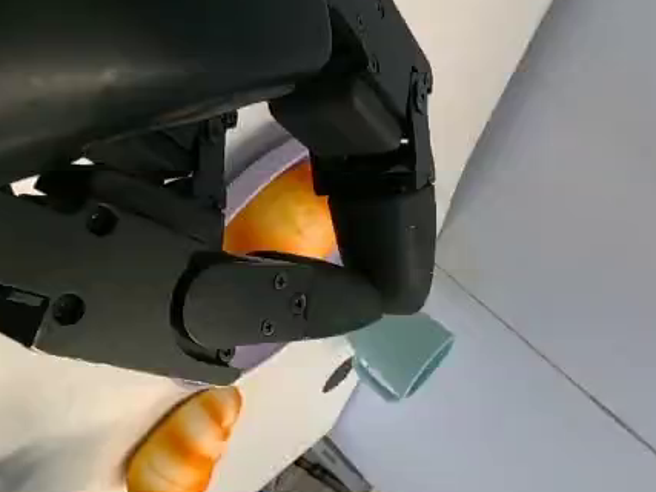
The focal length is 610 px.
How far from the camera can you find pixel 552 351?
59.8cm

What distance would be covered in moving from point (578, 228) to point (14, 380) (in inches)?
18.07

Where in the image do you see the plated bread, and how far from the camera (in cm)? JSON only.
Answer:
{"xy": [288, 212], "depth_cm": 32.6}

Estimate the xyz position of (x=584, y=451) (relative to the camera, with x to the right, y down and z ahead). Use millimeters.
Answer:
(254, 204, 599)

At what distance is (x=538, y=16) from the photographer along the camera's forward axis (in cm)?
49.2

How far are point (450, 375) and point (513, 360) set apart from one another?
92 mm

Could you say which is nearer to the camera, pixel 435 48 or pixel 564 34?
pixel 435 48

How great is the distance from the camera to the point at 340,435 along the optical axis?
34.49 inches

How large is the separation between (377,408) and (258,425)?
0.805 feet

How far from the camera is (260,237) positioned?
32.6cm

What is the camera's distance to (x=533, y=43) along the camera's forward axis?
51.8 centimetres

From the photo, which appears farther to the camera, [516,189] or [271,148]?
[516,189]

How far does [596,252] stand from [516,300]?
0.102 metres

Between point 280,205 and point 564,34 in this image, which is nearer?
point 280,205

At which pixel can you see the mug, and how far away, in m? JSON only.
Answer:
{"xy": [397, 352], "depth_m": 0.551}

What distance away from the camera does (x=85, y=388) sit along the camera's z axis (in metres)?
0.330

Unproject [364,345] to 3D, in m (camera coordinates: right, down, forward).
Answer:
(0.035, 0.093, 0.576)

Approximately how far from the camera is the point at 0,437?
29.8cm

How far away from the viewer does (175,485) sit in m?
0.419
